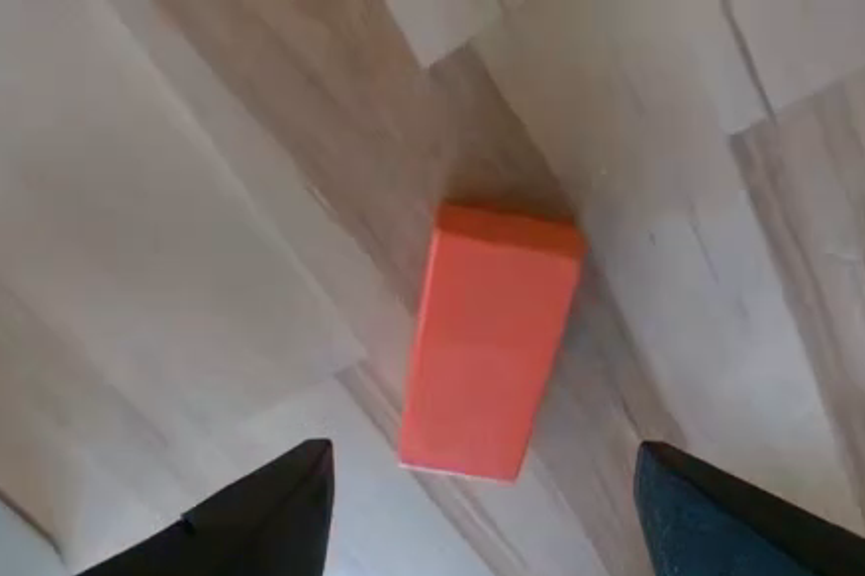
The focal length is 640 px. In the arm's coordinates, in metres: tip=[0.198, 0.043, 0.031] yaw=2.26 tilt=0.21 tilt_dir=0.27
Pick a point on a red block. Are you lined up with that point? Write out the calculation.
Red block: pixel (491, 343)
Where the gripper would land: (499, 370)
Gap right in the picture ≈ -0.002 m
Gap up in the picture ≈ 0.005 m
Picture right, in the arm's axes = (cos(yaw), sin(yaw)) = (cos(2.26), sin(2.26)) = (-0.636, 0.772)
Picture up, in the arm's axes = (-sin(yaw), cos(yaw)) = (-0.772, -0.636)
Move = gap right × picture right + gap up × picture up = -0.002 × (-0.636, 0.772) + 0.005 × (-0.772, -0.636) = (-0.003, -0.005) m
Target = tip + move = (0.198, 0.043) + (-0.003, -0.005) = (0.195, 0.038) m
Length of the move = √((-0.003)² + (-0.005)²) = 0.006 m
Lined up (within 0.02 m)? 0.006 < 0.02, so yes
